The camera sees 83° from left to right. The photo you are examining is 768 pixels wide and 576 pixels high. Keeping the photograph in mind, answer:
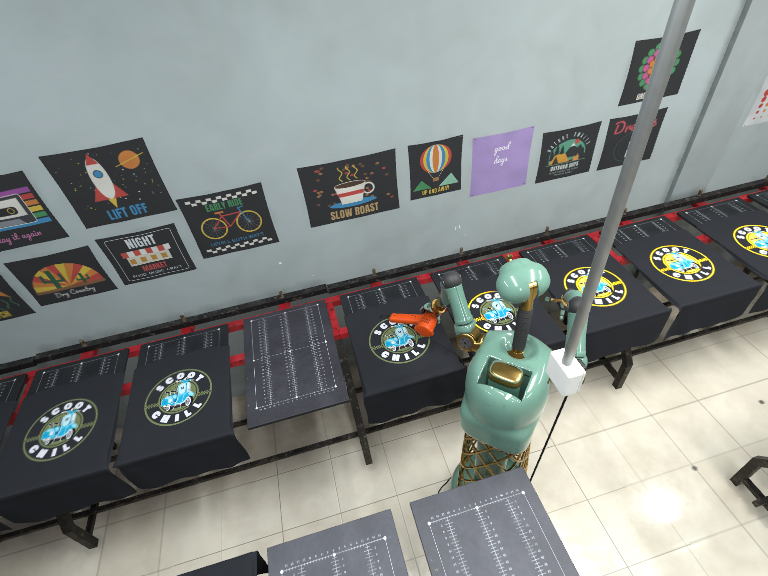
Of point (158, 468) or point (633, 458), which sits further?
point (633, 458)

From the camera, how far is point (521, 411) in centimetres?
136.3

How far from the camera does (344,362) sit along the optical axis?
7.332ft

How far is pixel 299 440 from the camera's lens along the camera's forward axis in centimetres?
263.4

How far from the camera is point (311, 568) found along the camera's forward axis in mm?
1428

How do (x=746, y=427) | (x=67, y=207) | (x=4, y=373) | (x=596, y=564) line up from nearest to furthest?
(x=67, y=207), (x=596, y=564), (x=4, y=373), (x=746, y=427)

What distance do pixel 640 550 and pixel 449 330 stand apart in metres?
1.561

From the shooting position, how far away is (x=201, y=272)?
2.210 meters

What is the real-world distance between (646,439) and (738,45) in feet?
6.835

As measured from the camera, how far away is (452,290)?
1.574 meters

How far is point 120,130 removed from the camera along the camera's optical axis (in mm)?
1696

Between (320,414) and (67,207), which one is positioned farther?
(320,414)

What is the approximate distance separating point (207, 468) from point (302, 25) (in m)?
1.872

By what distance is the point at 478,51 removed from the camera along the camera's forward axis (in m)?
1.858

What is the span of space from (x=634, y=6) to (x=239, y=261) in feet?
7.100

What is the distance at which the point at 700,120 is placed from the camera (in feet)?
7.847

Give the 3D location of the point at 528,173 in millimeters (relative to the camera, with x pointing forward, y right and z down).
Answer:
(2345, 778, -617)

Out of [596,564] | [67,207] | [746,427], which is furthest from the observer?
[746,427]

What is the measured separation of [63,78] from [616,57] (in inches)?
90.79

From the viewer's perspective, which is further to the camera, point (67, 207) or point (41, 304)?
point (41, 304)

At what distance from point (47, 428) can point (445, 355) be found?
178.6cm

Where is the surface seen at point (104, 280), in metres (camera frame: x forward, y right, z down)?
(2.095, -1.345, -0.036)

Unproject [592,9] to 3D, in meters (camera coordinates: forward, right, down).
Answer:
(1.869, 0.895, -1.196)
